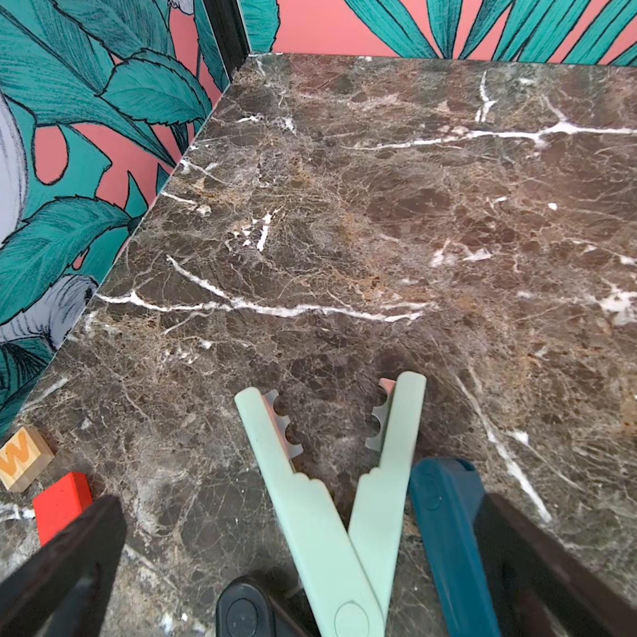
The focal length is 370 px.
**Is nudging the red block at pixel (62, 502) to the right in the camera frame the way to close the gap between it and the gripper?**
yes

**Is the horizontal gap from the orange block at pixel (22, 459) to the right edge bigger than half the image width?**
yes

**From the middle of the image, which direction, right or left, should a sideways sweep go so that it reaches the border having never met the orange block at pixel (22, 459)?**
right

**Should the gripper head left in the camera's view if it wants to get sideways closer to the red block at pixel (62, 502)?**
yes

